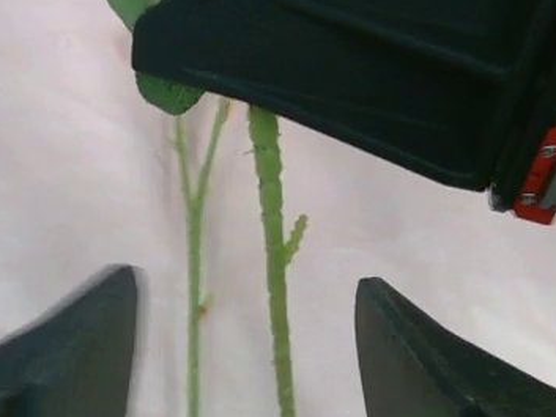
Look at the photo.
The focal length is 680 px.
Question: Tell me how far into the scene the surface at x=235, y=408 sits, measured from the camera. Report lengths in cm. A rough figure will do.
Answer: About 33 cm.

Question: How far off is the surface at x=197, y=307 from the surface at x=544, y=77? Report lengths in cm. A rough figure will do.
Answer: They're about 26 cm apart.

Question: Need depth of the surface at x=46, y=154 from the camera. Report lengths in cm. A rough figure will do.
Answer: Maybe 38 cm.

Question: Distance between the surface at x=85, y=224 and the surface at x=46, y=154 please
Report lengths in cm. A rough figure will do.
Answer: I'd say 5 cm.

